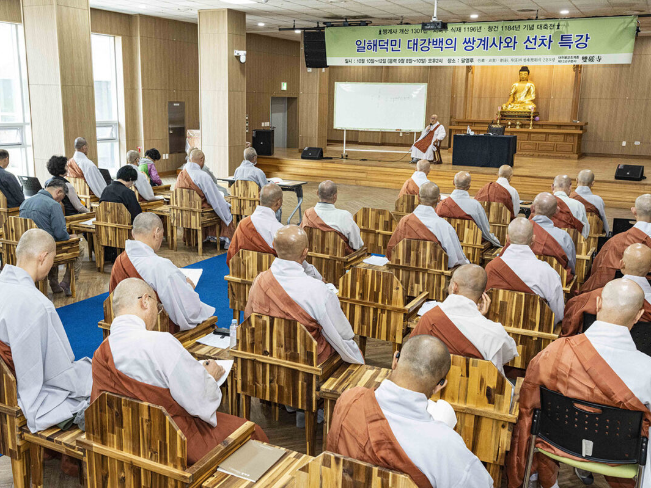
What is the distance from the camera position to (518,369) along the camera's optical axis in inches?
152

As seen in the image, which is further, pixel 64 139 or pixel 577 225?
pixel 64 139

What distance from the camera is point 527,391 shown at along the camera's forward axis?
2.77 m

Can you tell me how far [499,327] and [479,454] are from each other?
0.61 m

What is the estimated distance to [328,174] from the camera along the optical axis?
1425 cm

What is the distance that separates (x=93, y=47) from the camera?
1298cm

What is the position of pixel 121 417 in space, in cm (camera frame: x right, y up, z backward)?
(-77, -65, -219)

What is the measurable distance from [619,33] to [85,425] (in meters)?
10.6

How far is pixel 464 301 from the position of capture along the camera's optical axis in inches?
114

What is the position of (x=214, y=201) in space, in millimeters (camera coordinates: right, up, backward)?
(-1474, 570, -7778)

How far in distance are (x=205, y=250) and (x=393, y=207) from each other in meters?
4.18

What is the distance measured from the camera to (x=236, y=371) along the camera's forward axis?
10.4 feet

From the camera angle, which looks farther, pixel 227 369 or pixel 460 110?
pixel 460 110

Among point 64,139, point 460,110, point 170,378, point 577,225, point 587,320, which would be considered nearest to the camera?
point 170,378

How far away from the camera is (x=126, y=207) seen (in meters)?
6.55

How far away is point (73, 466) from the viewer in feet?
9.98

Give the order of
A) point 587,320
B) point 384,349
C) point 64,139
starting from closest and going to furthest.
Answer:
point 587,320 → point 384,349 → point 64,139

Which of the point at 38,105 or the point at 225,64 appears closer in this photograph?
the point at 38,105

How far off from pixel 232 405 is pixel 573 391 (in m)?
1.77

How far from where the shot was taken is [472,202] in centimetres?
633

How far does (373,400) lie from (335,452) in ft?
0.89

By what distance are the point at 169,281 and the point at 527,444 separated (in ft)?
7.26

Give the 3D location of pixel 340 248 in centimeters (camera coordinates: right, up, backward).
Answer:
(13, -5, -541)
